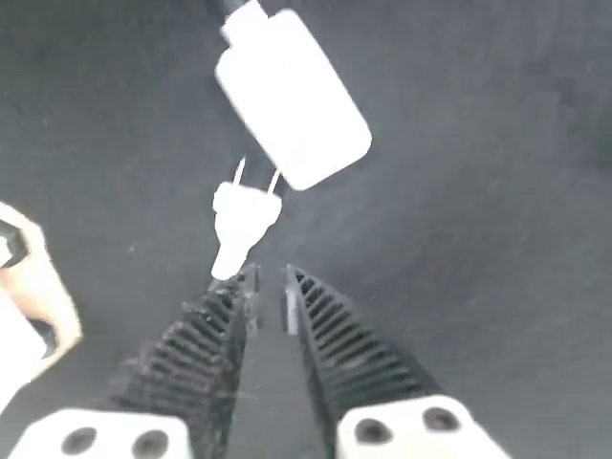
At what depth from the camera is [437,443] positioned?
6.9 cm

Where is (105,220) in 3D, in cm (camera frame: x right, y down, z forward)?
(-7.9, -0.1, 17.7)

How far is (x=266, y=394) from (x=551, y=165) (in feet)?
0.540

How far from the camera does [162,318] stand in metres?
0.199

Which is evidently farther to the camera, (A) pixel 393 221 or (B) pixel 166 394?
(A) pixel 393 221

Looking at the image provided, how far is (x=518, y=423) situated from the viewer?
0.228 meters

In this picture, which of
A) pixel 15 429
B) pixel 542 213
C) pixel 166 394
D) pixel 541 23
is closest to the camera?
pixel 166 394

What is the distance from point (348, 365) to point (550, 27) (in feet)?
0.418

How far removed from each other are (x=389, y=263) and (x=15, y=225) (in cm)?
15.6

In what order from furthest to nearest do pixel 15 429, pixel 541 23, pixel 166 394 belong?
pixel 15 429 > pixel 541 23 > pixel 166 394

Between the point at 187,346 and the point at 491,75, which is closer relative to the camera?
the point at 187,346

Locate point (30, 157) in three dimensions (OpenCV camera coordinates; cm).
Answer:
(-10.3, -2.5, 16.5)

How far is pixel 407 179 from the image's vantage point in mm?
166

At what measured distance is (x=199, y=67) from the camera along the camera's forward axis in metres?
0.149

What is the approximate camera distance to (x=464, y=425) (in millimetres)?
72

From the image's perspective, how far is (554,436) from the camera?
0.233 meters

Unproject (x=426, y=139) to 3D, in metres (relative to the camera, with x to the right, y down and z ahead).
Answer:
(0.046, -0.031, 0.159)

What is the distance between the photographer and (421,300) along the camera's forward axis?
0.192 metres

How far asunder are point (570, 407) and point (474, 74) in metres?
0.181

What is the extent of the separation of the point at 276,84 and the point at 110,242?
9.6 centimetres

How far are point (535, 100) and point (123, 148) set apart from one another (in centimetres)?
14.8

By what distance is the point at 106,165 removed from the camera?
16.6cm

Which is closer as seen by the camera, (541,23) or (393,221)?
(541,23)
